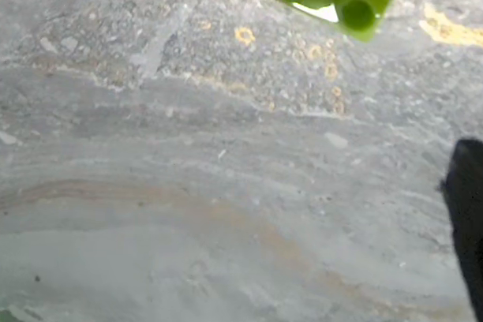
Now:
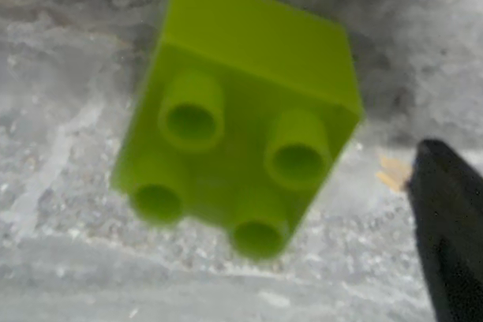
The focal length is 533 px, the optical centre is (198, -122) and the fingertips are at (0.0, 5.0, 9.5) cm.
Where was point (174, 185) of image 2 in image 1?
out of view
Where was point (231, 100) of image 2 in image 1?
out of view
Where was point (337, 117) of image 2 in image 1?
out of view
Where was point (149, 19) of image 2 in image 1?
out of view
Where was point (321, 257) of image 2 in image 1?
[376, 99]
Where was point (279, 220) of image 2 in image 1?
[373, 0]
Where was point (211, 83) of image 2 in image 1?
out of view
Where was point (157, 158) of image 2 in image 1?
out of view
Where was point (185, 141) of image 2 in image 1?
out of view
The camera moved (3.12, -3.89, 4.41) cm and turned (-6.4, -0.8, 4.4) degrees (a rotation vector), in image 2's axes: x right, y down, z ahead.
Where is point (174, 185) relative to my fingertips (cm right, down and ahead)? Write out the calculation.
In image 1: out of view, so can't triangulate
Estimated depth ≈ 7.9 cm
Right of the camera ≈ -0.4 cm
Down from the camera ≈ 4.2 cm
Offset = (right, down, depth) − fingertips = (-0.4, 4.2, 7.9) − (0.0, 5.0, 9.5) = (-0.4, -0.8, -1.6) cm
Would the fingertips close on that exact spot? maybe
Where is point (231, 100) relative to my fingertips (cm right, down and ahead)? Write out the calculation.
In image 1: out of view, so can't triangulate
Estimated depth ≈ 7.7 cm
Right of the camera ≈ 0.5 cm
Down from the camera ≈ 3.0 cm
Offset = (right, down, depth) − fingertips = (0.5, 3.0, 7.7) − (0.0, 5.0, 9.5) = (0.5, -2.0, -1.8) cm
Would the fingertips close on that exact spot? no
